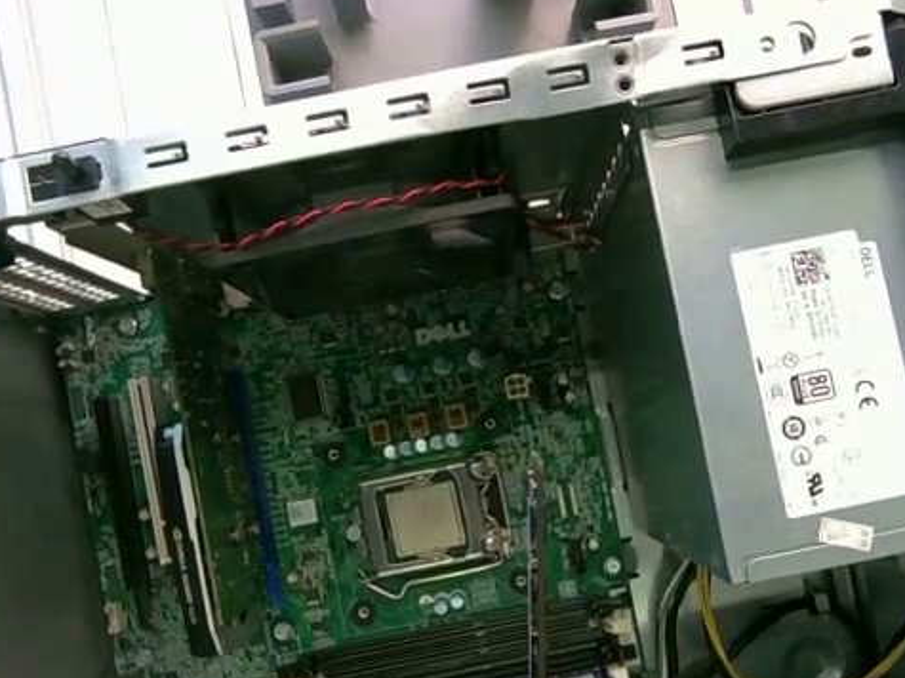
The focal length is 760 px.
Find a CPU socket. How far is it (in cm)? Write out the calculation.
Position in the image: (429, 517)
Edges: (365, 527), (503, 506)
Size in the image = √((503 - 365)² + (527 - 506)²) = 140 px
Physical size ≈ 6.4 cm
Distance from the camera = focal length × physical size / size in the image = 760 × 6.4 / 140 = 34.7 cm
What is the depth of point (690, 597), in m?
0.355
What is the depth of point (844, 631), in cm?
36.2
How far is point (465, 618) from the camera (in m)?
0.351
